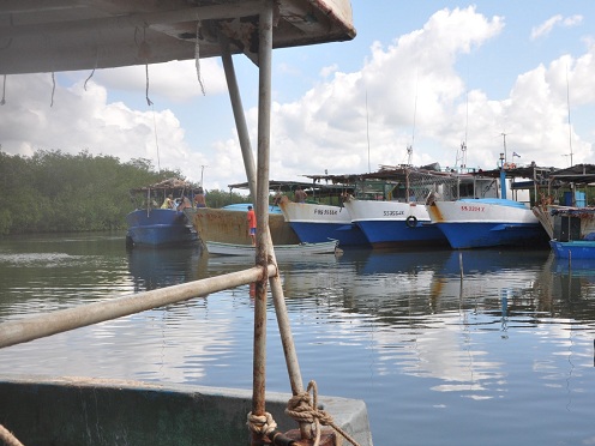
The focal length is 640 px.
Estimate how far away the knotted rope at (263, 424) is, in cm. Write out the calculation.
Edges: (245, 423), (277, 423)
Physical size ≈ 13.3 cm
Size in pixels = 277 − 245 = 32 px
Depth = focal length × physical size / size in pixels = 640 × 13.3 / 32 = 266.0 cm
